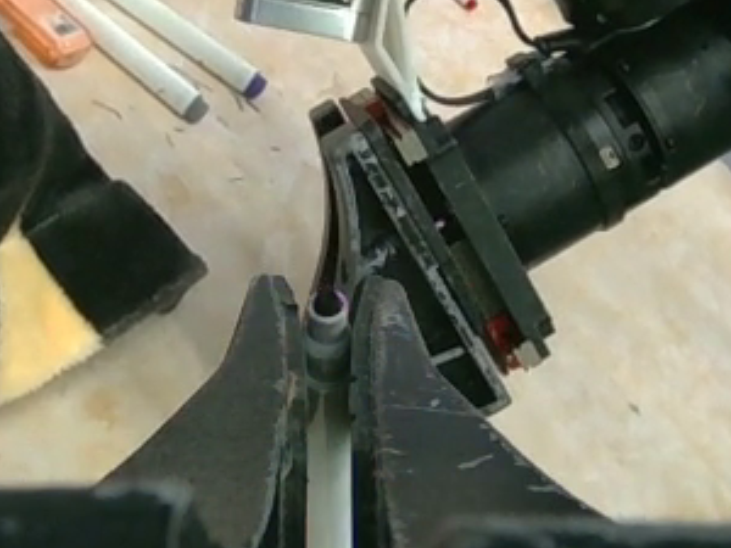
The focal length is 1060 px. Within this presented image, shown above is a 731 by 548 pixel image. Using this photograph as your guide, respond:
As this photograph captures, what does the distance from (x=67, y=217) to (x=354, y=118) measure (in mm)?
99

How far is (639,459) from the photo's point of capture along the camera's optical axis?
0.489m

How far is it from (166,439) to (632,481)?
415mm

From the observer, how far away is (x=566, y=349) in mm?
510

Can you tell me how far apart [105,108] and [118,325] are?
0.461 ft

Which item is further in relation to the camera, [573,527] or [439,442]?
[439,442]

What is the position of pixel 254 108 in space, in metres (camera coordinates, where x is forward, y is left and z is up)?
(0.500, 0.053, 0.080)

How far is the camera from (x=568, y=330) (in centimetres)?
52.0

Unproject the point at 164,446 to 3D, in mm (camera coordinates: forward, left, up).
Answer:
(91, 17, -15)

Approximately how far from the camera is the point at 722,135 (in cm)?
32.6

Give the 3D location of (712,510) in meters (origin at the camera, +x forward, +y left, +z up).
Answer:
(0.493, -0.157, -0.106)

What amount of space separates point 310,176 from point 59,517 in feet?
1.506

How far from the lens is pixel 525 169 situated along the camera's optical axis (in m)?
0.320

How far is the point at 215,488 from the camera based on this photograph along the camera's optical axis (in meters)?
0.080

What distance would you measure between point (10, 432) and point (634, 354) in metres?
0.319

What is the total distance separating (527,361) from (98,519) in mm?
303

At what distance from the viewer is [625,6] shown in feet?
0.982

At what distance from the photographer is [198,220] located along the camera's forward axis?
43.4 cm

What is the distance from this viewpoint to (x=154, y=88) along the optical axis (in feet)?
1.524
